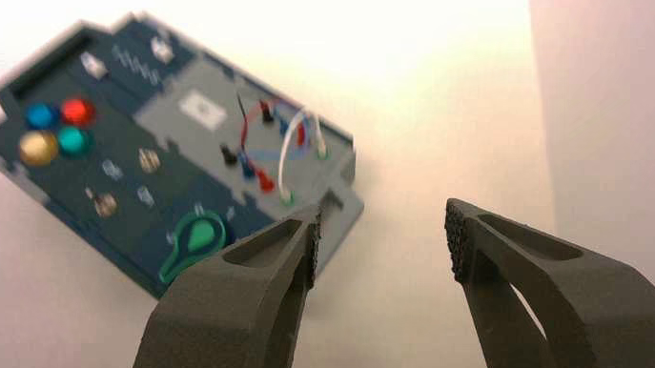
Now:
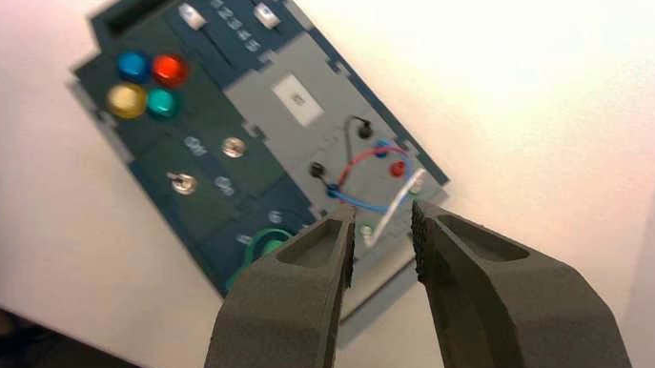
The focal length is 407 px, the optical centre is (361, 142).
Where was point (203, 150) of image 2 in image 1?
[120, 172]
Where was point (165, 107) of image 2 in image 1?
[78, 145]
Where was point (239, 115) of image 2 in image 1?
[150, 134]
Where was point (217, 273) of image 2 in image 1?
[149, 276]
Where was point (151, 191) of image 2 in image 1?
[73, 222]
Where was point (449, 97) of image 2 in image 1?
[347, 92]
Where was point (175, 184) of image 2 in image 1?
[97, 209]
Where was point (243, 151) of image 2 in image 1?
[158, 163]
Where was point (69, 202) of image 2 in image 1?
out of view
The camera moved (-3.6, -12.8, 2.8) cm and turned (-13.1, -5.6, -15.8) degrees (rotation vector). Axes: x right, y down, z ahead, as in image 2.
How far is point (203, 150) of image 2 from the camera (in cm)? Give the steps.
Match in image 1: (120, 172)
Lens distortion: small
Corrected for the turn = (120, 172) rotated by (13.1, 5.6, 15.8) degrees = (179, 20)
Parallax in y = 20 - 150 = -130 px
Pixels from centre = 20 - 142 = -122 px
Depth = (focal length * move down - pixels from centre * move ahead) / parallax = (407 * (-12.8) - (-122) * 2.8) / (-130) = (-5209.6 - (-341.6)) / (-130) = -4868 / (-130) = 37.4 cm
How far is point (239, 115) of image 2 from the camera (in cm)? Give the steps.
Match in image 1: (150, 134)
Lens distortion: small
Corrected for the turn = (150, 134) rotated by (13.1, 5.6, 15.8) degrees = (212, -10)
Parallax in y = -10 - 115 = -125 px
Pixels from centre = -10 - 142 = -152 px
Depth = (focal length * move down - pixels from centre * move ahead) / parallax = (407 * (-12.8) - (-152) * 2.8) / (-125) = (-5209.6 - (-425.6)) / (-125) = -4784 / (-125) = 38.3 cm
